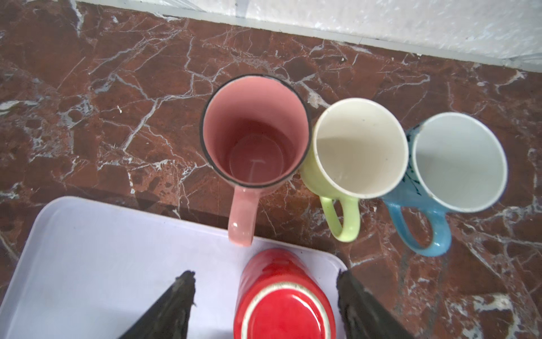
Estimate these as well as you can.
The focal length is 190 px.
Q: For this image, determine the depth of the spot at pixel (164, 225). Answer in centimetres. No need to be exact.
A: approx. 24 centimetres
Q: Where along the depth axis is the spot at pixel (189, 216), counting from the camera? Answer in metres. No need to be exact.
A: approx. 0.25 metres
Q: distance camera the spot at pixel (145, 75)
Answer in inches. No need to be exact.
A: approx. 11 inches
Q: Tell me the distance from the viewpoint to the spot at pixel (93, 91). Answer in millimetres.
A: approx. 273 millimetres
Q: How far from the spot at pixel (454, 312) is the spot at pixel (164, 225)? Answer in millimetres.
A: approx. 376 millimetres
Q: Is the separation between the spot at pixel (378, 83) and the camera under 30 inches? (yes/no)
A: yes
